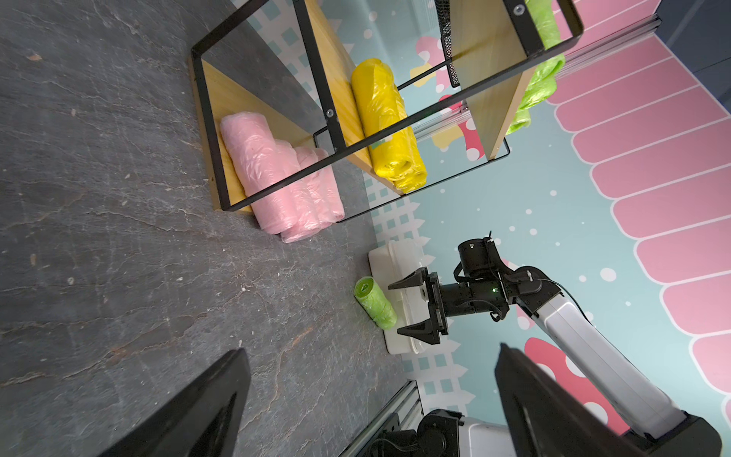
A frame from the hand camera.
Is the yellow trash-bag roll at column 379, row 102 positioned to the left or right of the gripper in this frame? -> right
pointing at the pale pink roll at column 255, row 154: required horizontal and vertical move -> left by 139 millimetres; up by 15 millimetres
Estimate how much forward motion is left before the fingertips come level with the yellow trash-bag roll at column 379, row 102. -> 272 millimetres
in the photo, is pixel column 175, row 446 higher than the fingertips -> no
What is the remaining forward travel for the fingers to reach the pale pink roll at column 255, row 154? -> 253 millimetres
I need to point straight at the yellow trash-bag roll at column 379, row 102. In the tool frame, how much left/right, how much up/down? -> right by 13 millimetres; up by 70 millimetres
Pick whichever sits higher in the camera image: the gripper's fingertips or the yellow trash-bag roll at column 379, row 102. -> the yellow trash-bag roll at column 379, row 102
